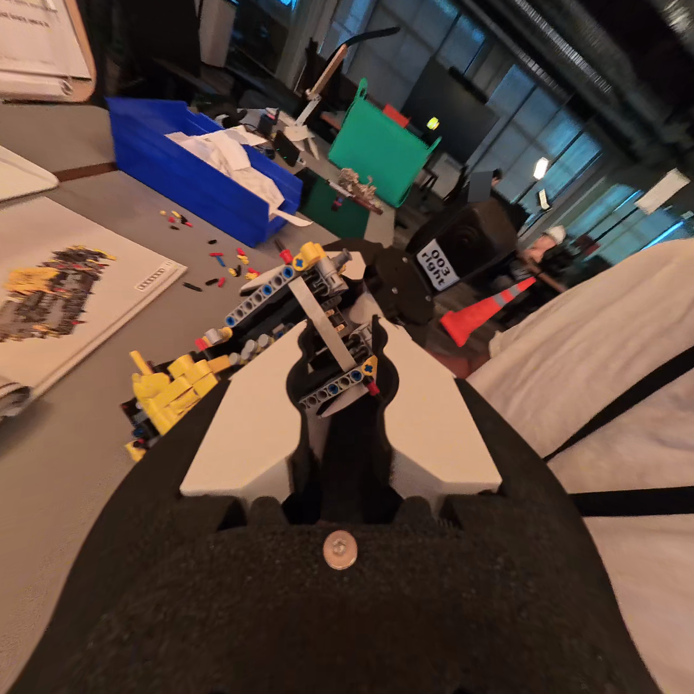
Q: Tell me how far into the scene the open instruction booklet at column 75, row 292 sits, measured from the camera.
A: around 330 millimeters
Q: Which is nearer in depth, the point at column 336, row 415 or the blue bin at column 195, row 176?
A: the point at column 336, row 415
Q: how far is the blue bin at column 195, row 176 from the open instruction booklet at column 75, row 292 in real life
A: around 286 millimeters
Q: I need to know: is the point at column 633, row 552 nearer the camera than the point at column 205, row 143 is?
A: yes
